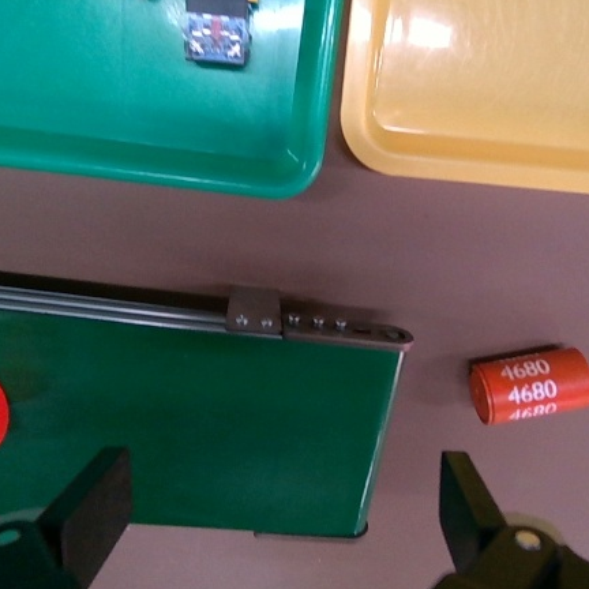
**Question:** What tool-frame translation puts the tip on the green tray located at 26,59?
**Answer:** 0.166m left, then 0.169m up, then 0.171m forward

